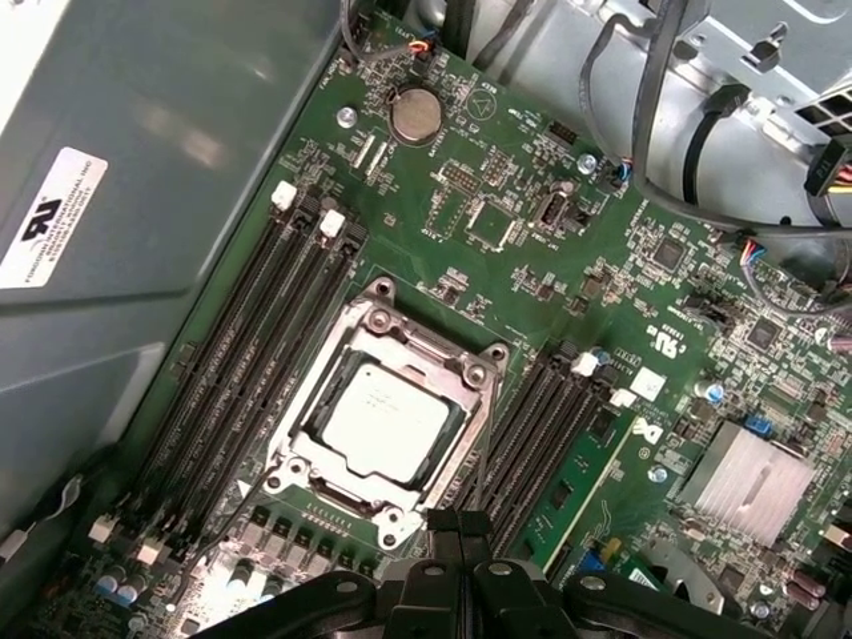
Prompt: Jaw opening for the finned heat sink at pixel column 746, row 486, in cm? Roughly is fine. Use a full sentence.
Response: The estimated width of the finned heat sink at pixel column 746, row 486 is 5 cm.

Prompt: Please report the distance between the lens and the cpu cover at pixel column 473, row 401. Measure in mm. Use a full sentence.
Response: The cpu cover at pixel column 473, row 401 appears at a camera distance of 220 mm.

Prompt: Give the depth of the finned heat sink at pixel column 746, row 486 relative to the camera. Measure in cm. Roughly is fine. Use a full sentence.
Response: The distance from the camera to the finned heat sink at pixel column 746, row 486 is 23 cm.

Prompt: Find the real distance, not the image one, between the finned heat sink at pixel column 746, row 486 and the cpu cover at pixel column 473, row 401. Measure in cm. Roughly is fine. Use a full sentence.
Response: Between the finned heat sink at pixel column 746, row 486 and the cpu cover at pixel column 473, row 401, the distance is 13 cm.

